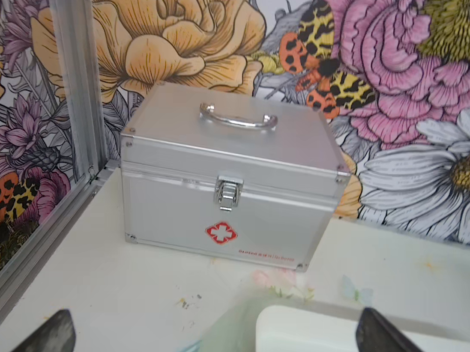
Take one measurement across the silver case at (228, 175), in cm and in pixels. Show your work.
Real size ~ 24.6 cm
Edges: (121, 157), (342, 194)
Size in the image = sqrt((342 - 121)**2 + (194 - 157)**2) = 224 px
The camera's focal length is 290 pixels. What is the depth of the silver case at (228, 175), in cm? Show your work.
Distance from the camera = focal length * real size / size in the image = 290 * 24.6 / 224 = 31.8 cm
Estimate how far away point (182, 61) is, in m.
0.431
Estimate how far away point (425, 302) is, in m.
0.384
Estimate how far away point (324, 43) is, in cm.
38.5
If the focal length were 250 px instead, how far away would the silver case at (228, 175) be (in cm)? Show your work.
Distance from the camera = focal length * real size / size in the image = 250 * 24.6 / 224 = 27.5 cm
